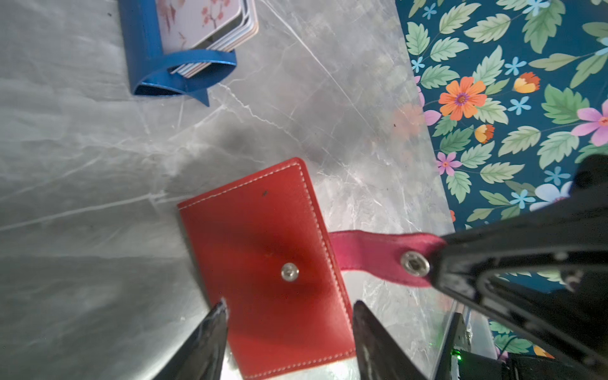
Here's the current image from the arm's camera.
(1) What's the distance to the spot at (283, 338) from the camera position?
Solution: about 4.5 inches
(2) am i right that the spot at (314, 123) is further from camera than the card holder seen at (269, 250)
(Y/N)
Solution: Y
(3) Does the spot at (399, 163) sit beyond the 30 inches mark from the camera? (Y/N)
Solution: N
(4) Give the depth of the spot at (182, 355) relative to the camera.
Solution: about 2.5 inches
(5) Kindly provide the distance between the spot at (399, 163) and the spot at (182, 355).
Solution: about 14.5 inches
